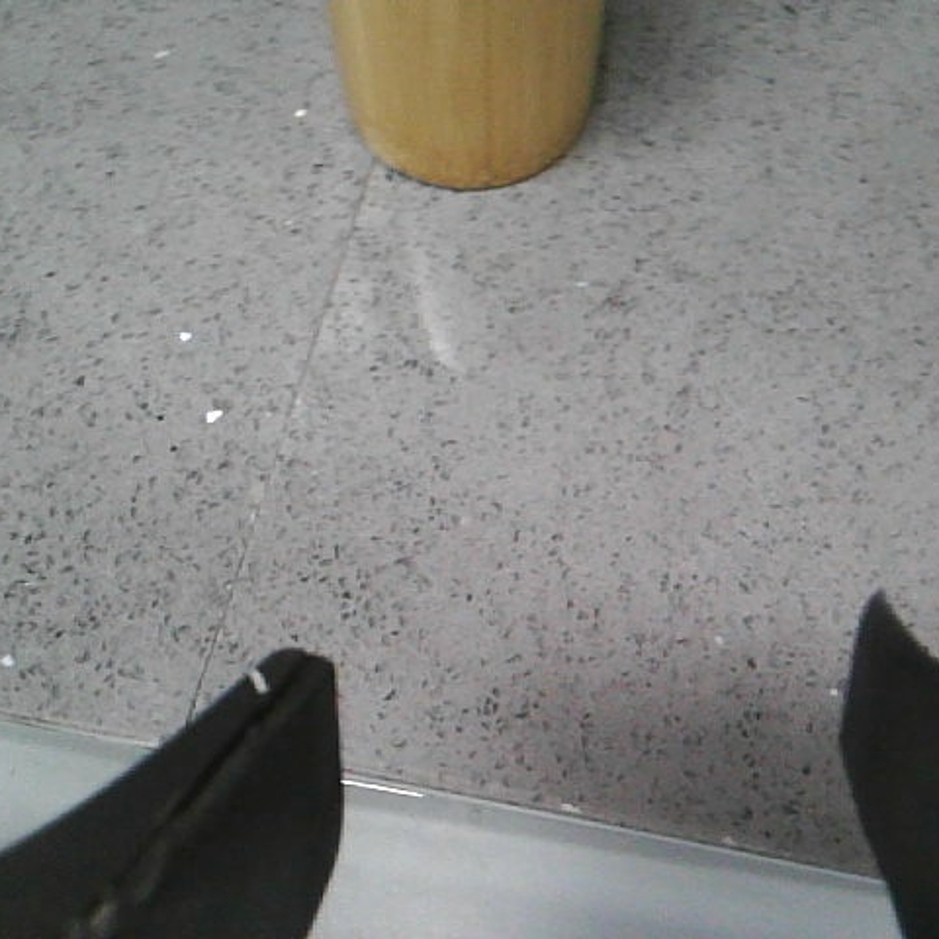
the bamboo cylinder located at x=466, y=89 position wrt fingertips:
left 1.3 inches; up 2.7 inches; forward 7.3 inches
